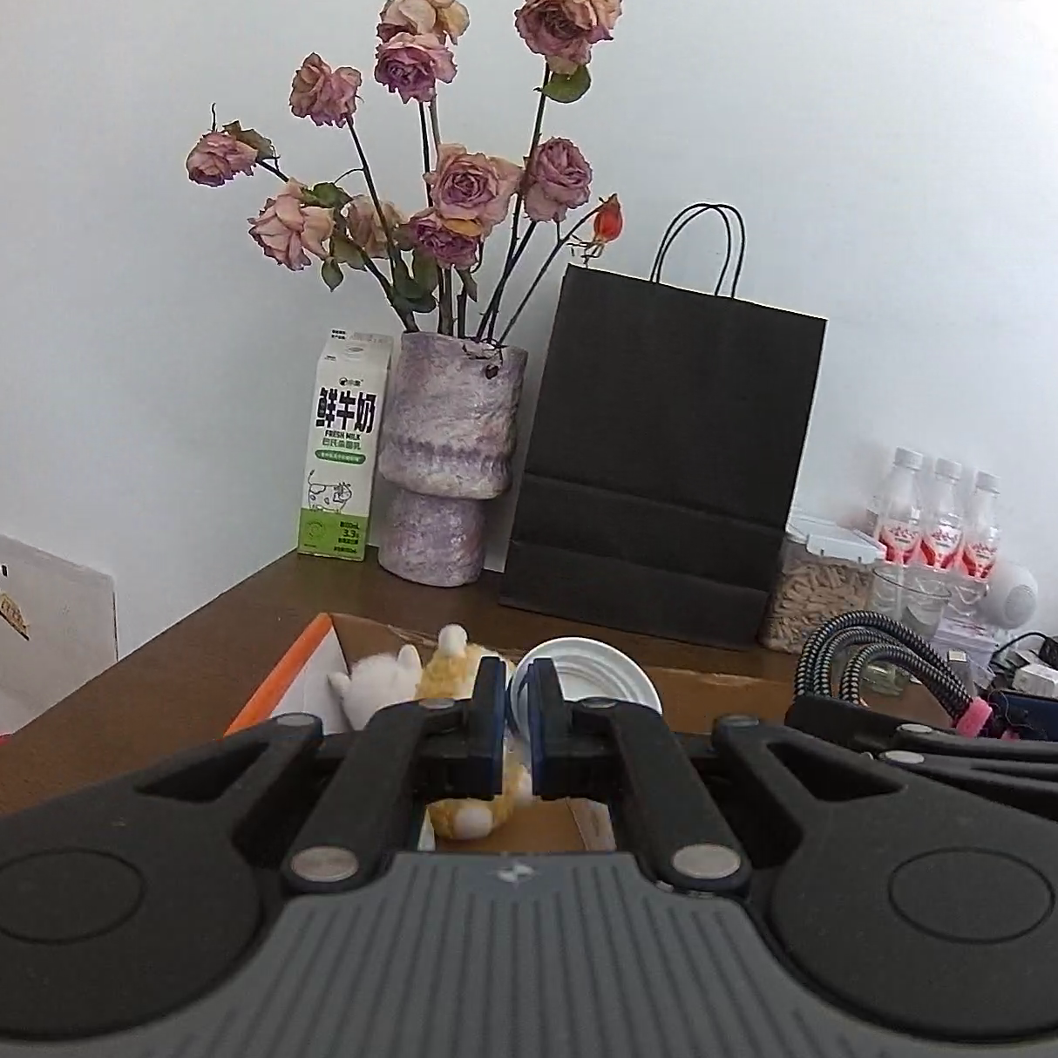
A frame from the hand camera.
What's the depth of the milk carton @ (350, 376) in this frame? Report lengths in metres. 0.628 metres or so.
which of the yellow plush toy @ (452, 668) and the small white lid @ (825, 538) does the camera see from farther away It would be the small white lid.
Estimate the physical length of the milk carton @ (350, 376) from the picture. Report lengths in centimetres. 23.5 centimetres, roughly.
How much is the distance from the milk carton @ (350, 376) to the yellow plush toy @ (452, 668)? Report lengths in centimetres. Looks like 43.5 centimetres.
